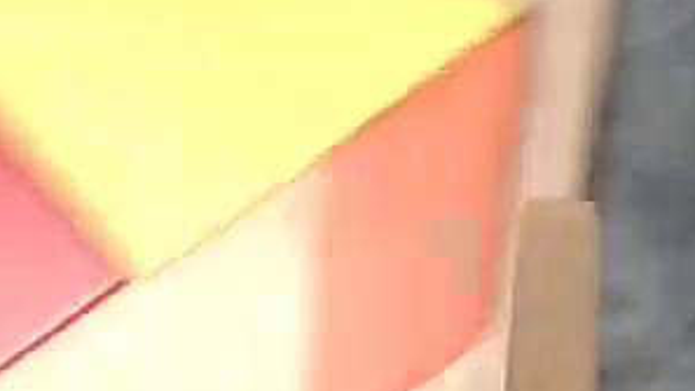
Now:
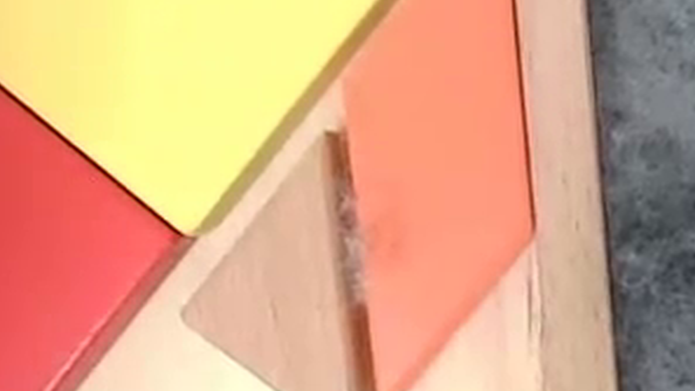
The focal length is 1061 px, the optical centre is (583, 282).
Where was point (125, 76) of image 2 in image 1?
[112, 112]
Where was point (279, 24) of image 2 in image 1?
[280, 107]
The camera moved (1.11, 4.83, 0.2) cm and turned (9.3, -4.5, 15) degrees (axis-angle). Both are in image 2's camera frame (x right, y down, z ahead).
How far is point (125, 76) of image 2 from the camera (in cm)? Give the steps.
Same point in image 1: (112, 112)
Lens distortion: small
Corrected for the turn = (112, 112) rotated by (-9.3, 4.5, -15) degrees = (205, 399)
Shift in y = 399 - 76 = 323 px
Pixels from centre = 399 - 282 = 117 px
Depth = (focal length * move down - pixels from centre * move ahead) / shift = (1061 * 4.83 - 117 * 0.2) / 323 = (5124.63 - 23.4) / 323 = 5101.23 / 323 = 15.8 cm
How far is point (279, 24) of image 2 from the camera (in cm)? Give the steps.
Same point in image 1: (280, 107)
Lens distortion: small
Corrected for the turn = (280, 107) rotated by (-9.3, 4.5, -15) degrees = (358, 352)
Shift in y = 352 - 24 = 328 px
Pixels from centre = 352 - 282 = 70 px
Depth = (focal length * move down - pixels from centre * move ahead) / shift = (1061 * 4.83 - 70 * 0.2) / 328 = (5124.63 - 14) / 328 = 5110.63 / 328 = 15.6 cm
